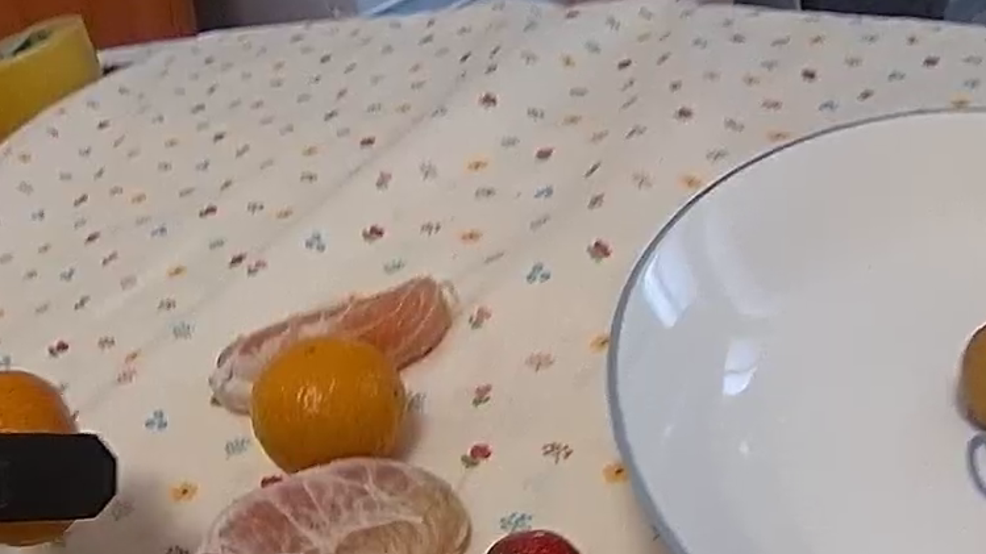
- In a left-right mirrored copy of the photo, which side of the yellow tape roll is the small orange round fruit located at [332, 396] on, left or right?
Options: left | right
- left
- To separate the yellow tape roll from the small orange round fruit located at [332, 396] by inserting the gripper between them, on which side of the yellow tape roll does it enter in the image, right or left?
Options: left | right
- right
- When a scanner sweeps this picture from top to bottom, does it reach the small orange round fruit located at [332, 396] earlier than the yellow tape roll?
Options: no | yes
- no
- A helper must lay a rope straight from the camera to one object. Which requires the longest rope, the small orange round fruit located at [332, 396] or the yellow tape roll?
Options: the small orange round fruit | the yellow tape roll
- the yellow tape roll
